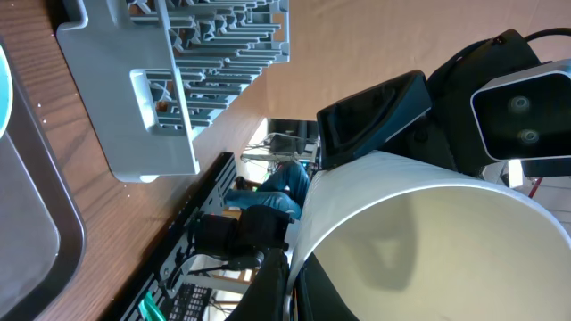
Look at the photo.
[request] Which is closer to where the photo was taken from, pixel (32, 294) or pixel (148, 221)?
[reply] Pixel (32, 294).
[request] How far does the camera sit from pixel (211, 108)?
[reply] Approximately 39cm.
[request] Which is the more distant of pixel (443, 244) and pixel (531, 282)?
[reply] Pixel (443, 244).
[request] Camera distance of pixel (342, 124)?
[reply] Approximately 17cm.
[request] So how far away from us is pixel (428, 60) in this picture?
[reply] Approximately 76cm.
